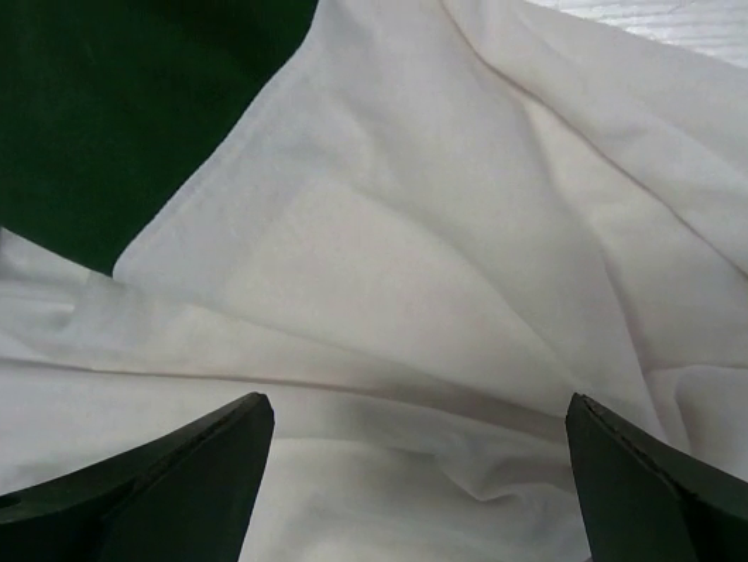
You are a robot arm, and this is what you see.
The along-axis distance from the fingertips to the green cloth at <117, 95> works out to 0.10 meters.
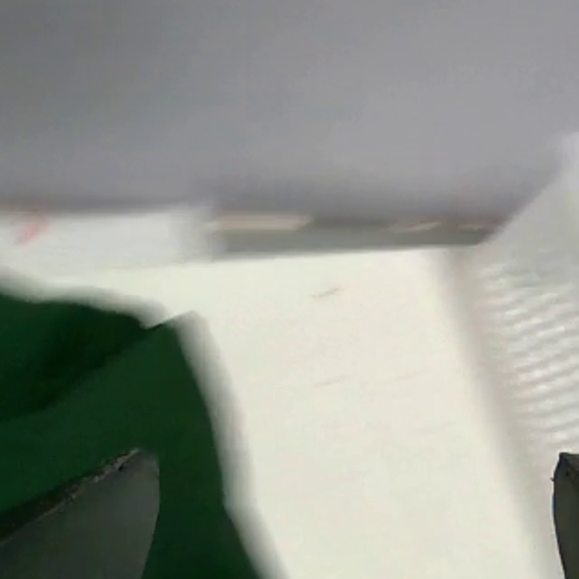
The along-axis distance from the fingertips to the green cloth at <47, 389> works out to 0.07 meters.
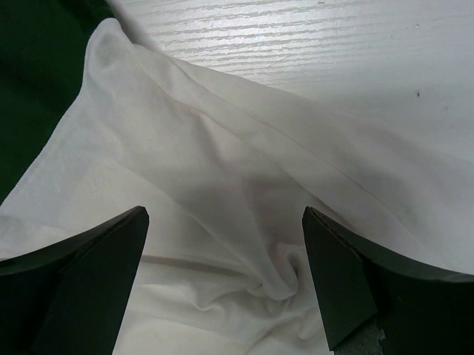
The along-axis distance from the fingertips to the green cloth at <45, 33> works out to 0.08 meters.
